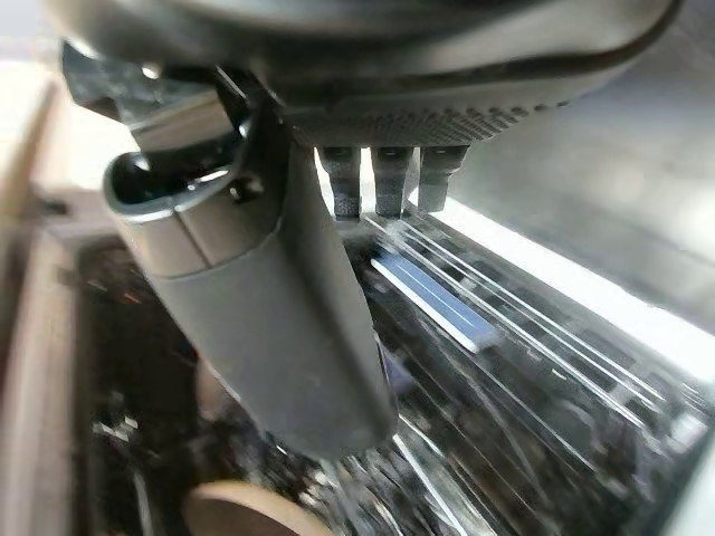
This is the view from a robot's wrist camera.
How far into the scene is the spot at (351, 414), counting from the camera, in millimetres? No need to be exact. Number only. 89
Find the depth of the spot at (383, 357). Measure in millimetres. No need to be exact. Number only. 101
Need depth of the spot at (105, 174) from the camera. Measure in millimetres. No need to be exact. Number only. 60
Report the depth value at the spot at (311, 376). Measure in millimetres. No need to be exact. Number only. 78
How far back from the lens is the spot at (348, 338), in millimetres? No need to be exact. Number only. 78
what is distance of the spot at (287, 286) to the camera
Measure in millimetres. No need to be exact. Number only. 61
